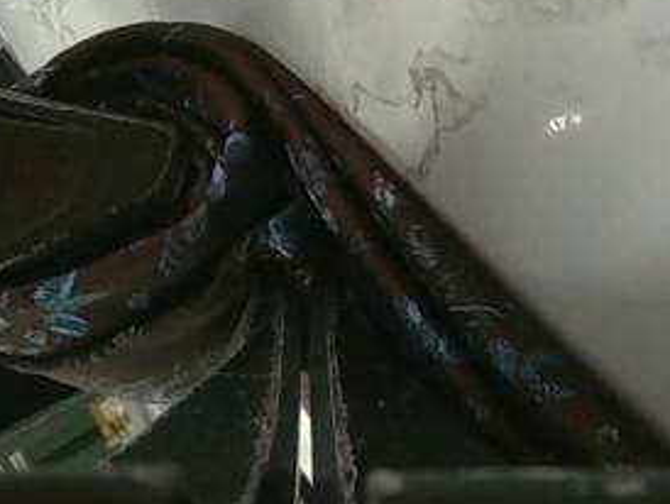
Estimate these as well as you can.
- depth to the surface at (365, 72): 11.1 centimeters
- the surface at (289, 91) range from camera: 12.9 centimeters
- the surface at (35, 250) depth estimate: 13.2 centimeters
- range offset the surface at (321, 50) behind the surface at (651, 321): 3.2 centimeters
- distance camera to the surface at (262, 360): 10.6 centimeters
